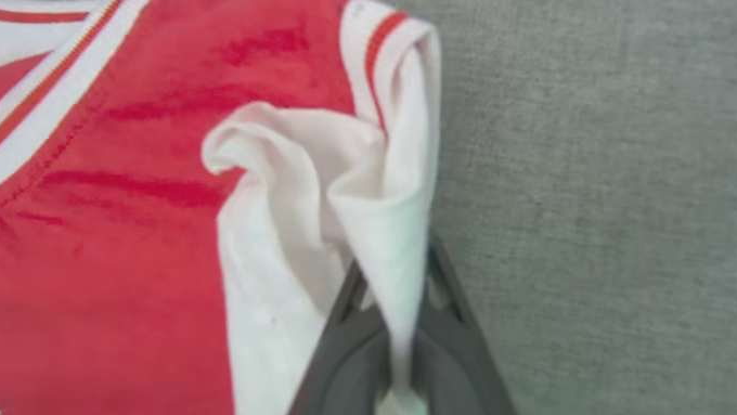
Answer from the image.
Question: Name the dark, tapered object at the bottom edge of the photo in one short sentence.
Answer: It is the robot's gripper, with its fingers around a fold of cloth.

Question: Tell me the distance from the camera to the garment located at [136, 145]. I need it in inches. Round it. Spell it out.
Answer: five inches

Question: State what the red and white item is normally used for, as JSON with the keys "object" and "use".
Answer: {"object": "garment", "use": "being worn as clothing"}

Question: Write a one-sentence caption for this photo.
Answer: A dark gripper holds bunched white fabric on a red and white garment lying on a grey surface.

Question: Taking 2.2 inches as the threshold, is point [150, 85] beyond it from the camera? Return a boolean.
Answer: true

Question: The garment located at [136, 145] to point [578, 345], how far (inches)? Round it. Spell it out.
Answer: five inches

